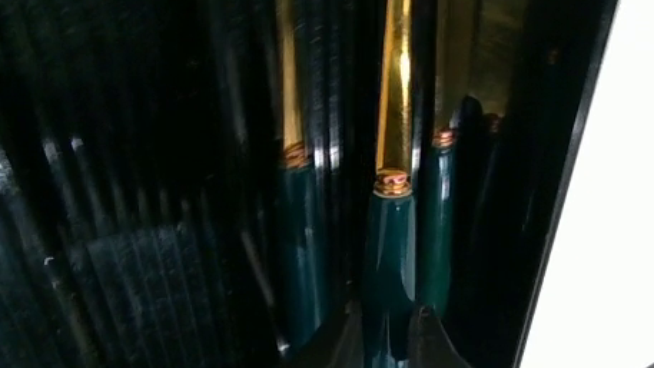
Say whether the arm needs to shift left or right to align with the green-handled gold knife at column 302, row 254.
Left for the green-handled gold knife at column 302, row 254.
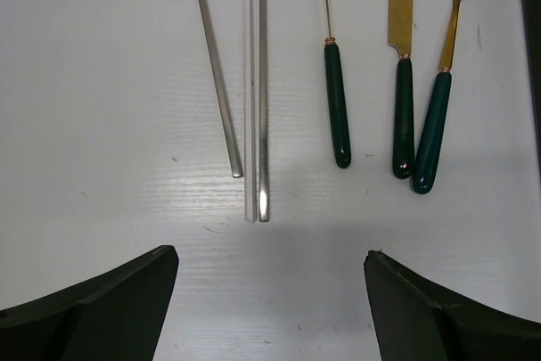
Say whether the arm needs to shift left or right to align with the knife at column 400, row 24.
Right for the knife at column 400, row 24.
